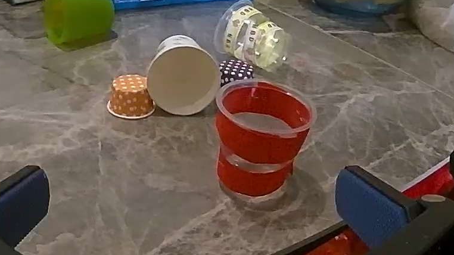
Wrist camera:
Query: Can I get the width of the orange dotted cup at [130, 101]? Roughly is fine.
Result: roughly 40mm
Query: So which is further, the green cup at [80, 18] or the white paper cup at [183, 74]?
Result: the green cup
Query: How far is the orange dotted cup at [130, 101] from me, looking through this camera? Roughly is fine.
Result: roughly 431mm
